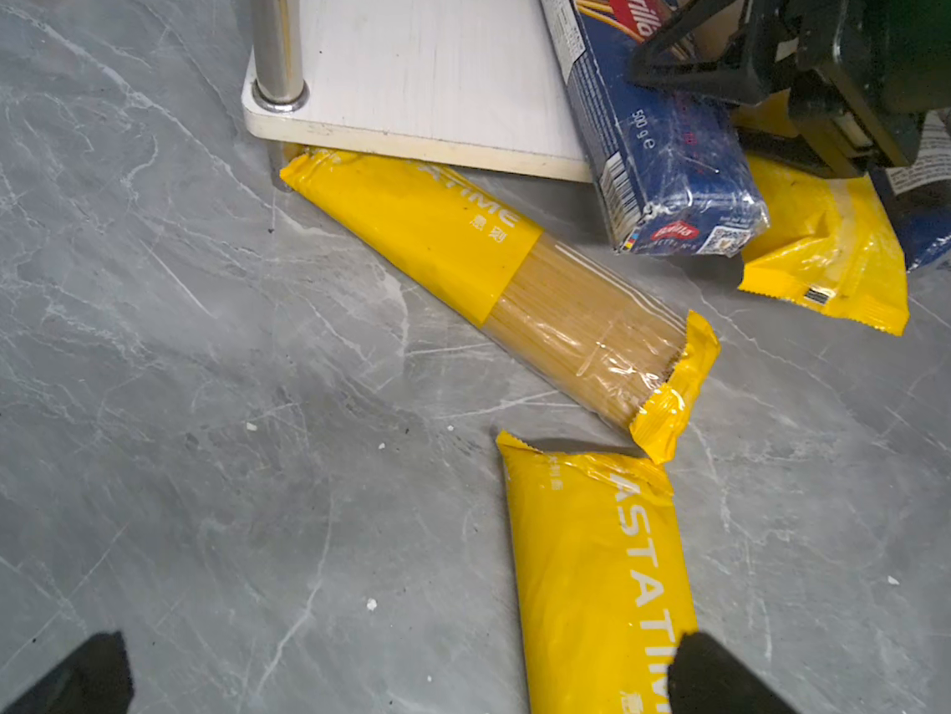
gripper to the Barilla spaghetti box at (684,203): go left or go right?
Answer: Right
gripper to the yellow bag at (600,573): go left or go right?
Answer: Right
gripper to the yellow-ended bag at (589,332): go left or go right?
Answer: Right
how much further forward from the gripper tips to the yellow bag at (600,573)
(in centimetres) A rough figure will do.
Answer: About 13 centimetres
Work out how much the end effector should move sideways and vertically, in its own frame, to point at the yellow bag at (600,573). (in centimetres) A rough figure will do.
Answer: 10 centimetres to the right, 12 centimetres down
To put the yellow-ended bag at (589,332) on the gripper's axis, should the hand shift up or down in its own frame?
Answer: Down
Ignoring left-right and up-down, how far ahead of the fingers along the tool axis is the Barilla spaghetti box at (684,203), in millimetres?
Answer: About 203 millimetres
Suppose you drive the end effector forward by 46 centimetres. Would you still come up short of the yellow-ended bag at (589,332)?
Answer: No
